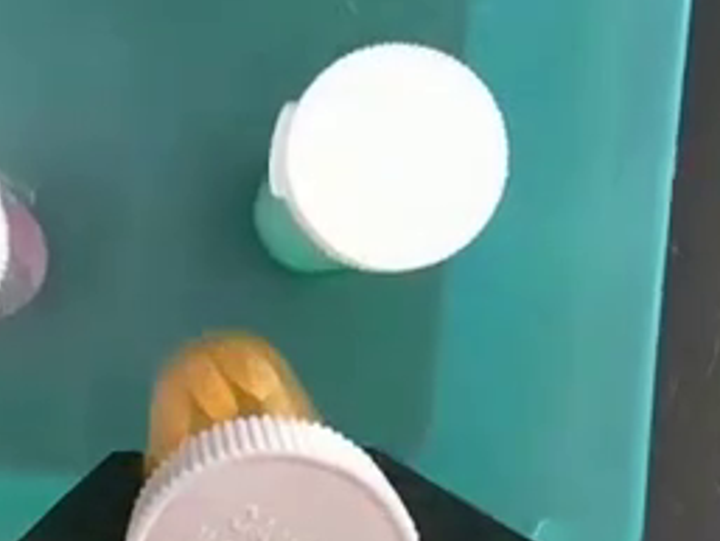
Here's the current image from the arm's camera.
* **farthest of the point at (614, 130) and the point at (388, 505):** The point at (614, 130).
* **which nearer the point at (93, 242) or the point at (558, 427):** The point at (558, 427).
* **range delta the point at (320, 18) minus the point at (91, 503):** 82 mm.
